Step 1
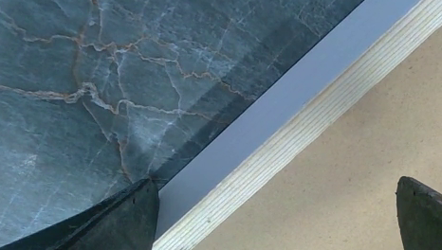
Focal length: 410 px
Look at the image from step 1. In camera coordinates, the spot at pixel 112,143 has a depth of 145 mm.
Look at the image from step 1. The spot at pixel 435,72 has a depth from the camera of 152 mm.
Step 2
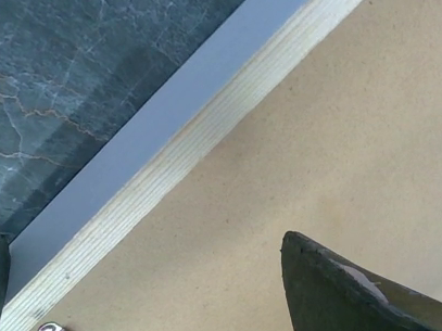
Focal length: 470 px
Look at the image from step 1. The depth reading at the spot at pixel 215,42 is 135 mm.
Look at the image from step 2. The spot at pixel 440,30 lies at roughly 192 mm from the camera.
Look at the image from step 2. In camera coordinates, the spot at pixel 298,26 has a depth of 147 mm.
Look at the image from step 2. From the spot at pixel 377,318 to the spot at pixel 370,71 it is 114 mm.
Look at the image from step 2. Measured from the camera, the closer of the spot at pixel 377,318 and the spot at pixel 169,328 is the spot at pixel 377,318.
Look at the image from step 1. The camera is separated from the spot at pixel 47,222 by 155 mm.
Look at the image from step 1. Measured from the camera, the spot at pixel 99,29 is 123 mm away.
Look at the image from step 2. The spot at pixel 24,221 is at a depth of 145 mm.
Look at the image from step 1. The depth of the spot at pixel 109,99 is 136 mm.
